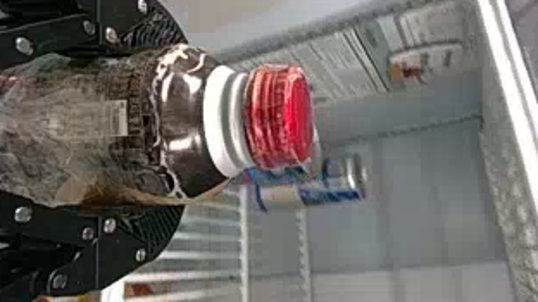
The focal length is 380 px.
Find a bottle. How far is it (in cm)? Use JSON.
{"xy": [133, 130], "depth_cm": 12.6}
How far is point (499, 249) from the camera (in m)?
0.48
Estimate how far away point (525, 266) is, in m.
0.39
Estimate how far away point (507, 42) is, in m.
0.21
